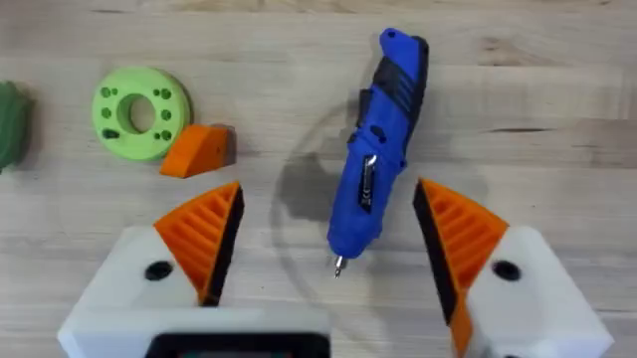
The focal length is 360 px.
Give me a length estimate for the screwdriver at x=376, y=149. Use cm. Just the number. -> 20.0
In the real world, how wide is the screwdriver at x=376, y=149 in cm? Just the number. -> 5.4
What's the z-distance of the screwdriver at x=376, y=149 from the camera in cm? Just the number. -> 31.0
